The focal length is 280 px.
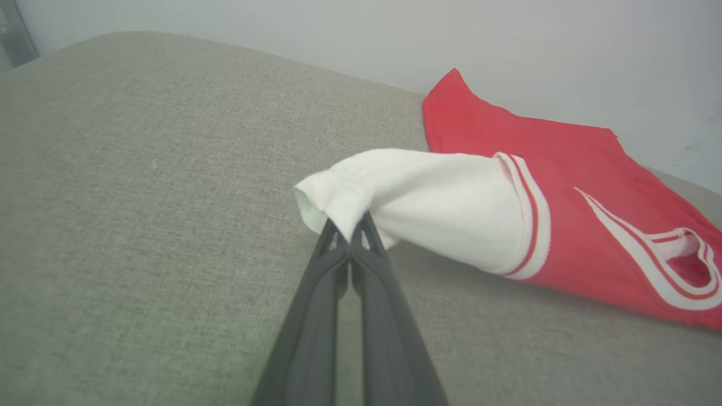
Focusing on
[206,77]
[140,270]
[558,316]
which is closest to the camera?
[140,270]

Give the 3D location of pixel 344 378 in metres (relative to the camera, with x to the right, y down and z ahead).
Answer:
(-0.006, 0.080, 0.118)

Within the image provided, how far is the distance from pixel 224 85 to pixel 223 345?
0.23m

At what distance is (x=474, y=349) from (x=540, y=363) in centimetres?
3.9

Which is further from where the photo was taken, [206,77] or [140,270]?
[206,77]

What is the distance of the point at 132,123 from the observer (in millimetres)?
192

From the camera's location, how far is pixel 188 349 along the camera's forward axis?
0.11m

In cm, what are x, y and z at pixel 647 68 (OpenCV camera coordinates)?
(55.0, -24.0, 49.0)

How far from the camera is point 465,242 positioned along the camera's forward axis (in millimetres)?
120

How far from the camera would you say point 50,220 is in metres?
0.13

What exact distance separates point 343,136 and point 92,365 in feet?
0.67

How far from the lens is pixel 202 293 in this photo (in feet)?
0.42

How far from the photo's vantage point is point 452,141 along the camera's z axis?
0.28m

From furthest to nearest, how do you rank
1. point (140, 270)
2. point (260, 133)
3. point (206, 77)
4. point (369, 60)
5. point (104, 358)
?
point (369, 60) → point (206, 77) → point (260, 133) → point (140, 270) → point (104, 358)

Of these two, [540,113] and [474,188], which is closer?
[474,188]

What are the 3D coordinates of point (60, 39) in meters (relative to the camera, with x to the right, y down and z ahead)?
(-0.590, -0.307, 0.507)

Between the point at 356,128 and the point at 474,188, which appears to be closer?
the point at 474,188

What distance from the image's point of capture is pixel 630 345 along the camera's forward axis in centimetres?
16.2

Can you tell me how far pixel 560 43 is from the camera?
0.47m

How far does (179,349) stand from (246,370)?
2.9 centimetres

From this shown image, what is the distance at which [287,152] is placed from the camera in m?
0.21

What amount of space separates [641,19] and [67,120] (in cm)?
77.3
